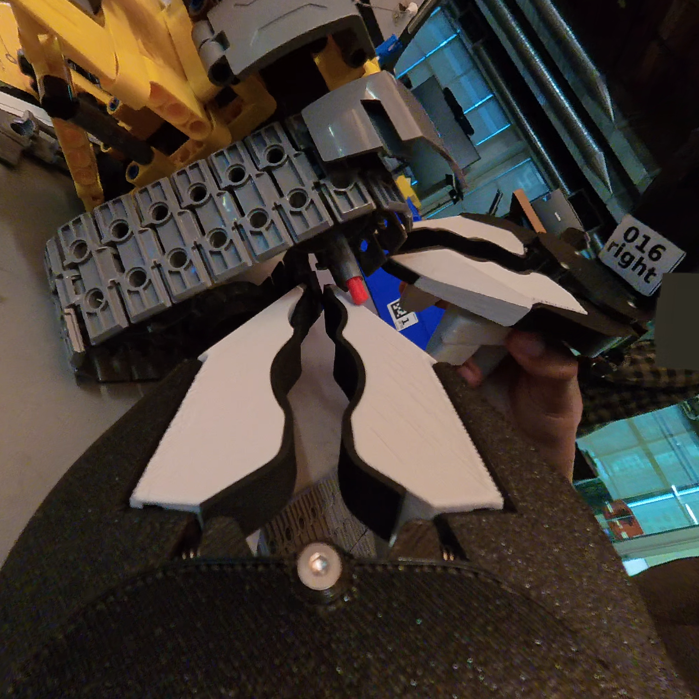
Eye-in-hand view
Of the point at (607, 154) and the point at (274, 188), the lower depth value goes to the point at (274, 188).
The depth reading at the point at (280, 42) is 7.8 centimeters.
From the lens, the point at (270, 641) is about 4.7 centimeters away.
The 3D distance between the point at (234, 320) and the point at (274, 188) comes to 6.9 centimeters.
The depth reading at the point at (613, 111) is 403.0 centimeters.
